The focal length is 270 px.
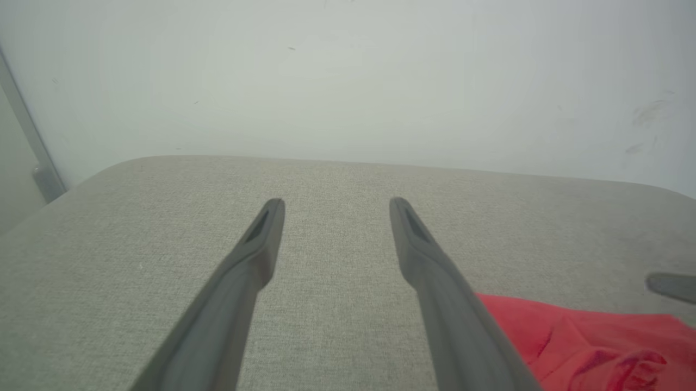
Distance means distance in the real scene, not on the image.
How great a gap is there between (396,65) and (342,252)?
42.7 centimetres

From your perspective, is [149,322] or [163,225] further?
[163,225]

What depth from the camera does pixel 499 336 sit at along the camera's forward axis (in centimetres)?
5.4

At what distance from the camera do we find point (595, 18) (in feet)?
1.627

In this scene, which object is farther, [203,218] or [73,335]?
[203,218]

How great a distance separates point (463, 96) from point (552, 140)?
0.855 ft

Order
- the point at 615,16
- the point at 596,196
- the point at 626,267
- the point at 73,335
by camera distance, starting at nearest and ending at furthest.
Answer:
the point at 73,335 → the point at 626,267 → the point at 596,196 → the point at 615,16

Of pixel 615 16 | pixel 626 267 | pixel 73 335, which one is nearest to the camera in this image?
pixel 73 335

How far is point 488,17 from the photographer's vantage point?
49.8 cm

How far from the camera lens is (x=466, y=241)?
0.286 m

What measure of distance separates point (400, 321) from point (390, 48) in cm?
49.3

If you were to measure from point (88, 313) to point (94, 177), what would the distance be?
28.8cm

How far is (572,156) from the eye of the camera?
0.641 meters

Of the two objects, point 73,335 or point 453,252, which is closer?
point 73,335

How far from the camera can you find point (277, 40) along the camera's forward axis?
516 millimetres

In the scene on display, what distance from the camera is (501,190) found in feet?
1.287

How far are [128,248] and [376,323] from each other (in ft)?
0.798

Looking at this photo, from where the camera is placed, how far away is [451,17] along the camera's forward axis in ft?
1.633

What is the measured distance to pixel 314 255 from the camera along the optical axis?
0.839ft

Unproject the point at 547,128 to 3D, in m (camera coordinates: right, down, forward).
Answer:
(0.467, -0.128, 0.607)

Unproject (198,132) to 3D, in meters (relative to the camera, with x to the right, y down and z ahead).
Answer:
(-0.336, -0.117, 0.608)

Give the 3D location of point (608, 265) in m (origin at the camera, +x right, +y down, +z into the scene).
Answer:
(0.279, 0.088, 0.270)

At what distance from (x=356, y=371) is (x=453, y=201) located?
25.0cm
